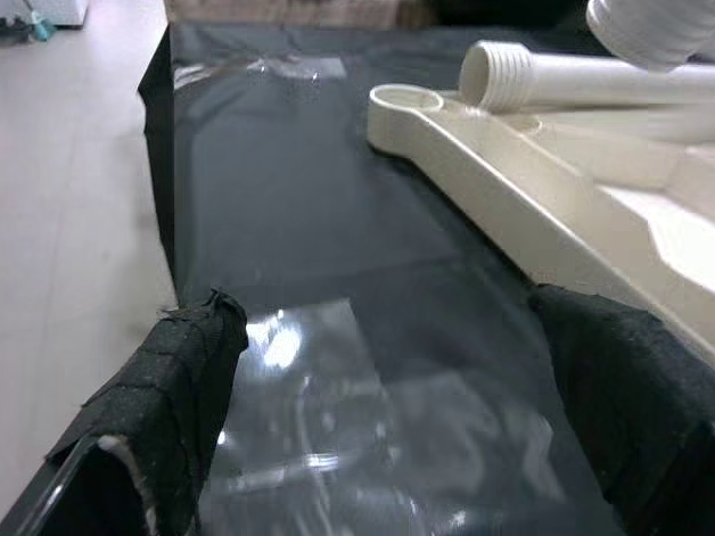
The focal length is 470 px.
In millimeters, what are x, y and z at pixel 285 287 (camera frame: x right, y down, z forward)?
(-30, 8, 193)

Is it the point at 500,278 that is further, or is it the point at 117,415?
the point at 500,278

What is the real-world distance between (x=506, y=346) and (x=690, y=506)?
12.2cm

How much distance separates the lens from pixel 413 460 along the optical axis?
143mm

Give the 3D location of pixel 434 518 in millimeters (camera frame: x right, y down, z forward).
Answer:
(22, 71, 131)

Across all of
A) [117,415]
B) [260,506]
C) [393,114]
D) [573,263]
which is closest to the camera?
[117,415]

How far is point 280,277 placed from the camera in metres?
0.197

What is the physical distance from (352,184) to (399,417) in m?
0.142

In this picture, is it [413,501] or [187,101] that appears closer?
[413,501]

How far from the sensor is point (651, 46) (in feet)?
0.668

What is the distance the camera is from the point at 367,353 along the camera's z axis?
0.171m

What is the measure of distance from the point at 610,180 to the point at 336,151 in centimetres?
18.5

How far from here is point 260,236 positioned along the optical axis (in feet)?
0.706

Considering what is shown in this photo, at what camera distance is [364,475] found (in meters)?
0.137

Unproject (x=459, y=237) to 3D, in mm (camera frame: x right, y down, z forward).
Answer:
(51, -15, 233)

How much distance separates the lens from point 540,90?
0.970 feet

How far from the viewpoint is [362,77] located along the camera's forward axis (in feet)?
1.226

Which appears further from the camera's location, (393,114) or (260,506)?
(393,114)

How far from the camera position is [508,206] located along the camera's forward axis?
0.212 m

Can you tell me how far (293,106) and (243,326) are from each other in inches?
10.02

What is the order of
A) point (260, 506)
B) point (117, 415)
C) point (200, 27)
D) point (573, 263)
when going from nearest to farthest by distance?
point (117, 415) < point (260, 506) < point (573, 263) < point (200, 27)

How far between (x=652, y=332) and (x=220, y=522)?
0.376 ft

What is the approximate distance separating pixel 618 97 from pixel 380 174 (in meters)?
0.181
